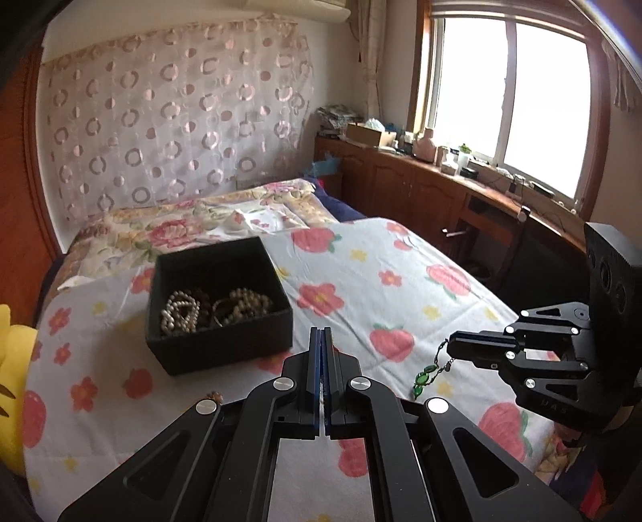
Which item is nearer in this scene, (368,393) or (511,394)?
(368,393)

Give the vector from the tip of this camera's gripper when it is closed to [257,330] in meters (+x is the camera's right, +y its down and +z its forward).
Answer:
(-0.052, 0.013, 0.065)

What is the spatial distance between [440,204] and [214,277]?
1.34 metres

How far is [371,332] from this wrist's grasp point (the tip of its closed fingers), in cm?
14.2

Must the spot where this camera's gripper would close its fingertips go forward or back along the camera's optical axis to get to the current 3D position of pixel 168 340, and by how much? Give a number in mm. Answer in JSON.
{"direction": "forward", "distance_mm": 30}

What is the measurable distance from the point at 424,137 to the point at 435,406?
1780 mm

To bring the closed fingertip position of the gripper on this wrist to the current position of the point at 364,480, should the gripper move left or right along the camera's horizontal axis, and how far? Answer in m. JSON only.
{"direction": "right", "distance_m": 0.033}

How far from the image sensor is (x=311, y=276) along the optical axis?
12.81 inches

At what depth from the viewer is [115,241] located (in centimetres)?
78.8

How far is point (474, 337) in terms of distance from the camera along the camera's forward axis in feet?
0.49

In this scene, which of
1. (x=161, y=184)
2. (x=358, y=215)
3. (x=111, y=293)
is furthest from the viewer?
(x=161, y=184)

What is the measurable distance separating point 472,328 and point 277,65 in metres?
2.19

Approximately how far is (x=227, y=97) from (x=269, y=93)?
348 mm

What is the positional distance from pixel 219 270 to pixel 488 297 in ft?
1.27

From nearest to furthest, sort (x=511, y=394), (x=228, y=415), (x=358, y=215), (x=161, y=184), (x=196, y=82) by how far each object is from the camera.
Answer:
(x=228, y=415)
(x=511, y=394)
(x=358, y=215)
(x=196, y=82)
(x=161, y=184)

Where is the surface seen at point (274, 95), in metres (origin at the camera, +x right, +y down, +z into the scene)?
(-0.382, -1.452, 1.619)

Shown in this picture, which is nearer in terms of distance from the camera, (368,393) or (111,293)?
(368,393)

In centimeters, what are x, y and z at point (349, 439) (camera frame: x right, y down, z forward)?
(2.3, 13.3, 16.4)

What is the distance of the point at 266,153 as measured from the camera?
1.90 metres

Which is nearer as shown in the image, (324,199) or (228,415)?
(228,415)

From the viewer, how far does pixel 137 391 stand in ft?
0.54

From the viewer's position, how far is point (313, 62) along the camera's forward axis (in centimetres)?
157.5

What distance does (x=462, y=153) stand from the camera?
130.5 centimetres

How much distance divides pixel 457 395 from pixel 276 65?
7.394ft

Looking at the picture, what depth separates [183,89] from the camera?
1228 millimetres

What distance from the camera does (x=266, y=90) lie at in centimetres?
155.9

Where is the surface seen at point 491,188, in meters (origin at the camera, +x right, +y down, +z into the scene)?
(1.056, -0.522, 1.194)
